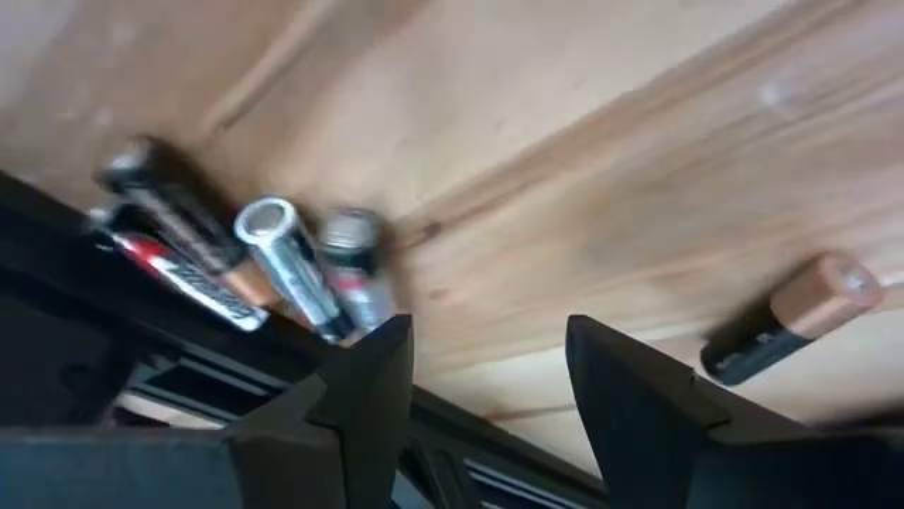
Distance, please: fingertips to the copper-and-black battery located at [834, 291]. Roughly is fine. Say it as you would aloud. Answer: eighty millimetres
